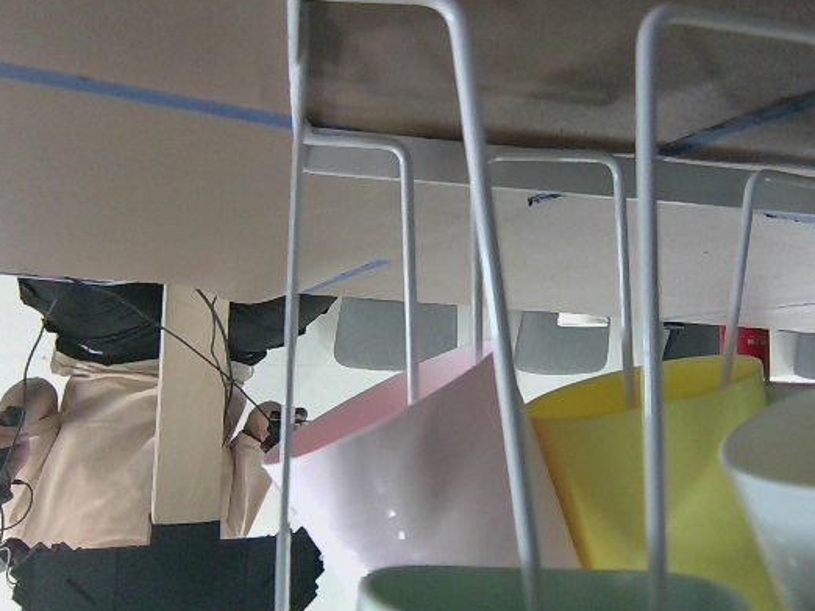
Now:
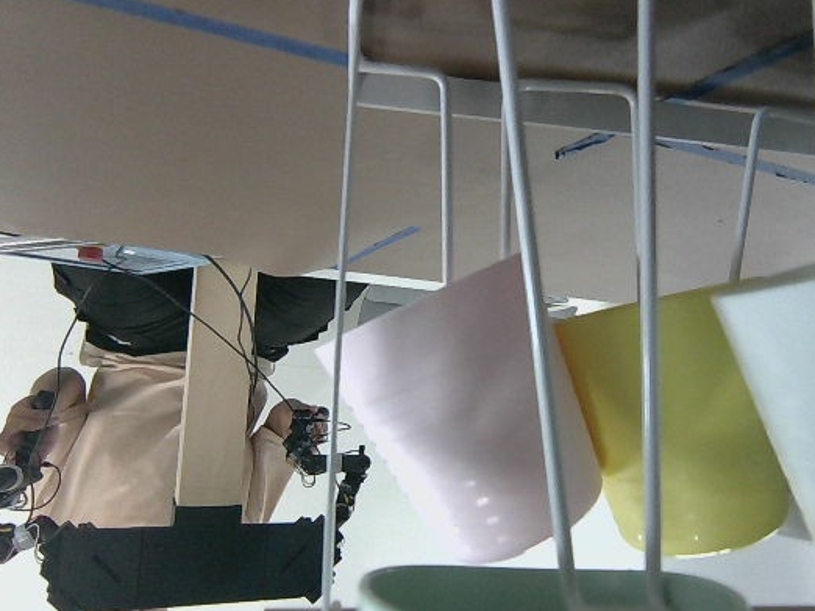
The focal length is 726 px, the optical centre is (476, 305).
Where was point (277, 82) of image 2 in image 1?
[217, 142]
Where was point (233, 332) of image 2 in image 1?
[206, 343]
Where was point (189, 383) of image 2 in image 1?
[162, 397]
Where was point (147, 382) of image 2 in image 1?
[121, 391]
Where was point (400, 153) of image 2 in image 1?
[362, 201]
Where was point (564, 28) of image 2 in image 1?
[535, 93]
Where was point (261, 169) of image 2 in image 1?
[213, 216]
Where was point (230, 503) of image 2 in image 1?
[207, 519]
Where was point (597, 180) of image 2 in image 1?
[575, 221]
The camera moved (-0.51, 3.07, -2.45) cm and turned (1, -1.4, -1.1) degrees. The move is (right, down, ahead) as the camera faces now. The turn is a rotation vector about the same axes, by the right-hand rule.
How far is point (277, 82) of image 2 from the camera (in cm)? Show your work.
Same point in image 1: (217, 142)
Lens distortion: small
Corrected for the turn = (217, 142) rotated by (-1, 1.4, 1.1) degrees = (241, 152)
Disparity in y = 152 − 82 = 70 px
Pixels from centre = 152 − 305 = -153 px
Depth = (focal length × move down − pixels from centre × move ahead) / disparity = (726 × 3.07 − (-153) × (-2.45)) / 70 = (2228.82 − 374.85) / 70 = 1853.97 / 70 = 26.5 cm
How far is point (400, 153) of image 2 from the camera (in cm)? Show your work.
Same point in image 1: (362, 201)
Lens distortion: small
Corrected for the turn = (362, 201) rotated by (-1, 1.4, 1.1) degrees = (382, 212)
Disparity in y = 212 − 153 = 59 px
Pixels from centre = 212 − 305 = -93 px
Depth = (focal length × move down − pixels from centre × move ahead) / disparity = (726 × 3.07 − (-93) × (-2.45)) / 59 = (2228.82 − 227.85) / 59 = 2000.97 / 59 = 33.9 cm
